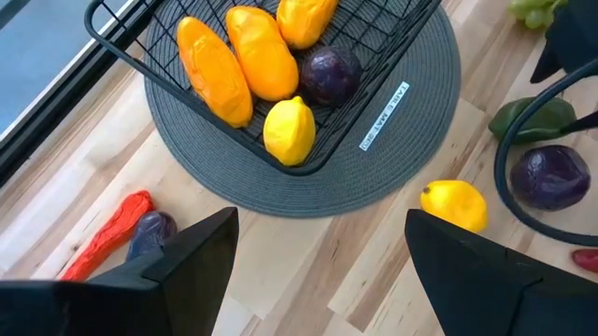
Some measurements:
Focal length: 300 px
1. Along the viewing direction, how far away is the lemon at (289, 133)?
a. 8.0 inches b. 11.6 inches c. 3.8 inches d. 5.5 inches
b
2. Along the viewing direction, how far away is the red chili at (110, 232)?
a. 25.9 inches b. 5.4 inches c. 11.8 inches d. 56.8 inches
c
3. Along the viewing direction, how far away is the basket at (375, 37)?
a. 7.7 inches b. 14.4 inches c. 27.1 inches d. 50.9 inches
b
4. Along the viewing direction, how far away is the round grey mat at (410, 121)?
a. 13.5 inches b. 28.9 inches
a
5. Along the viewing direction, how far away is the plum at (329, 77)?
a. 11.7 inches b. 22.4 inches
a
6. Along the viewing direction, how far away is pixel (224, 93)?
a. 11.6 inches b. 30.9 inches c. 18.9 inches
a
